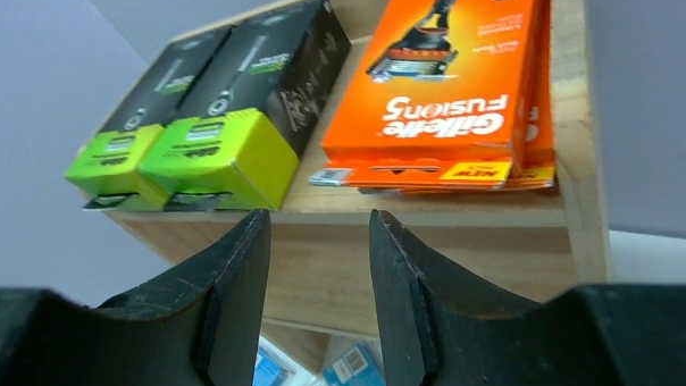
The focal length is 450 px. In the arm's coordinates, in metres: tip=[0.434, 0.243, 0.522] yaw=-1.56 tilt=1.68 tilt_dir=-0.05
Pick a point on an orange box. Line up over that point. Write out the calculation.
Orange box: pixel (432, 114)
Going straight down, the gripper lands at: (368, 281)
Gap right in the picture: about 0.043 m
Gap up in the picture: about 0.083 m
Picture right, in the arm's axes = (cos(yaw), sin(yaw)) = (cos(-1.56), sin(-1.56)) = (0.011, -1.000)
Picture up, in the arm's axes = (-sin(yaw), cos(yaw)) = (1.000, 0.011)
Move = gap right * picture right + gap up * picture up = 0.043 * (0.011, -1.000) + 0.083 * (1.000, 0.011) = (0.083, -0.042) m
New position = tip + move = (0.434, 0.243) + (0.083, -0.042) = (0.517, 0.201) m
Distance to move = sqrt(0.083^2 + (-0.042)^2) = 0.093 m
Lined up before moving (within 0.02 m)? 0.093 >= 0.02, so no
